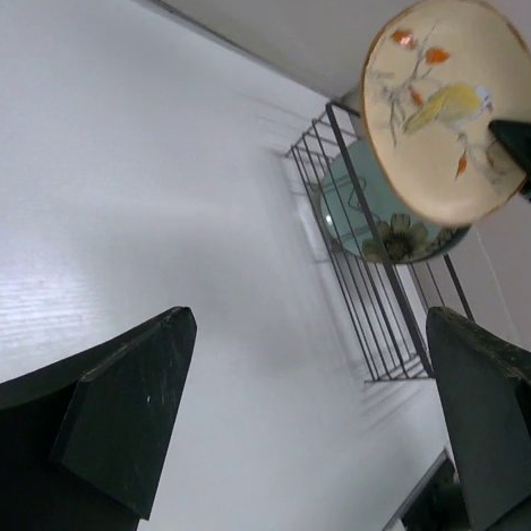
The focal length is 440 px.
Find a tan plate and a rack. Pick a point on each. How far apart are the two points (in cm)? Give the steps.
Tan plate: at (450, 67), depth ≈ 39.5 cm
Rack: at (392, 330), depth ≈ 75.4 cm
Difference across the image ≈ 28.7 cm
Depth difference = 75.4 - 39.5 = 35.9 cm
Distance = √(difference across the image² + depth difference²) = √(28.7² + 35.9²) = 46.0 cm
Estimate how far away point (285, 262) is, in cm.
57.9
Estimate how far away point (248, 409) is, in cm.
43.8
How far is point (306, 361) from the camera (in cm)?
53.8
